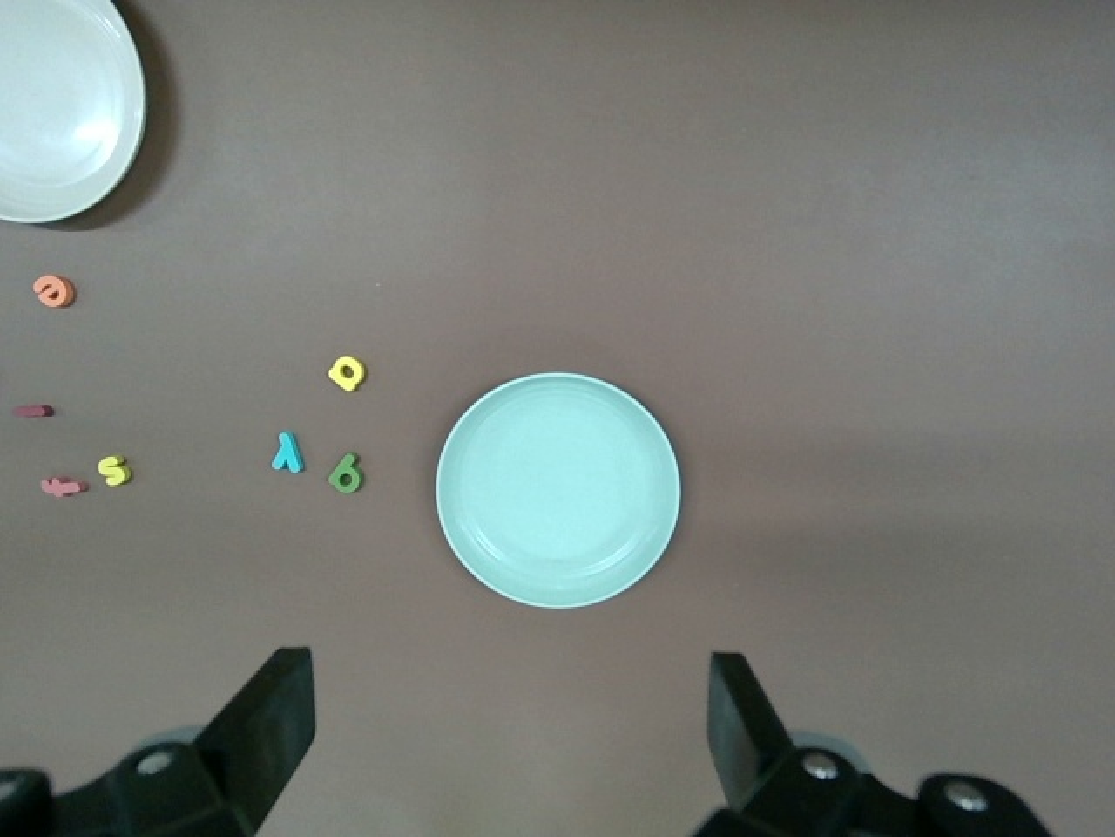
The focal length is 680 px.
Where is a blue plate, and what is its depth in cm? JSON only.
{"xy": [560, 480], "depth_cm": 56.7}
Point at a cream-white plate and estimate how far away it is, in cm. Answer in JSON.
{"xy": [72, 70], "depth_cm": 51.1}
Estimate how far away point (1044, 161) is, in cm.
51.1
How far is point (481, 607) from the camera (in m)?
0.59
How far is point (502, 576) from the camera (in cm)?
57.2
